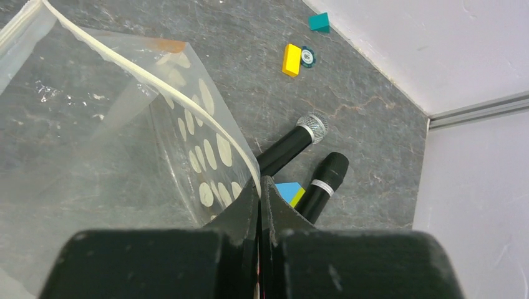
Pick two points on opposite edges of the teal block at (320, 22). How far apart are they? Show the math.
Actual size ~ 3.7 cm
Opposite edges: (309, 22), (329, 22)
Apparent size = 329 - 309 = 20 px
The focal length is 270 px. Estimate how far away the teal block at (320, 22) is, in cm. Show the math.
Depth = focal length * actual size / apparent size = 270 * 3.7 / 20 = 50.0 cm
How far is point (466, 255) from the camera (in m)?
0.48
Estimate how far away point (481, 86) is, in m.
0.55
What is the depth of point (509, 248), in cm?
44.4
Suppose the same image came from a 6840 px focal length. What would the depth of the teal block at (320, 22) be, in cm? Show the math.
Depth = focal length * actual size / apparent size = 6840 * 3.7 / 20 = 1265.4 cm
